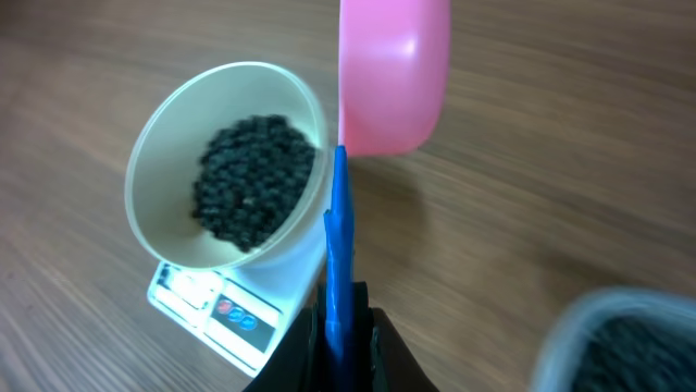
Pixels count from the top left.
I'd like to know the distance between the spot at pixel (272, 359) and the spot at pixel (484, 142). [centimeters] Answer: 29.2 cm
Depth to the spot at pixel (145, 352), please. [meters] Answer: 0.349 m
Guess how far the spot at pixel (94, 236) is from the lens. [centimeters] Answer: 41.5 cm
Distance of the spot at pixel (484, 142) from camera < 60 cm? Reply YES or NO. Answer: YES
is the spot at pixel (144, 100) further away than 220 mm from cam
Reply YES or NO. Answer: YES
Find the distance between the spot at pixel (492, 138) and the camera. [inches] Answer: 12.2 in
